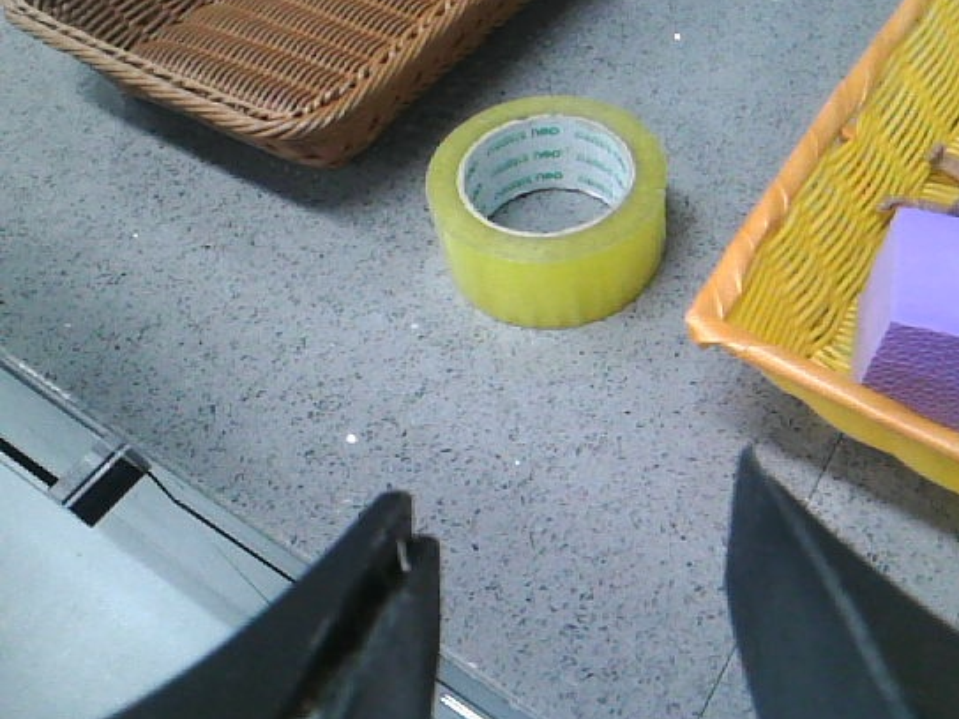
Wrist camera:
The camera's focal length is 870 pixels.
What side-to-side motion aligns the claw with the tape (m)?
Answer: 0.004 left
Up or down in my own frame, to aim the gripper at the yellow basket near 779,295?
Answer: down
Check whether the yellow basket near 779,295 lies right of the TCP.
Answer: Yes.
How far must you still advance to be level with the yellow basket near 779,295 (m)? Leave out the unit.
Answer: 0.227
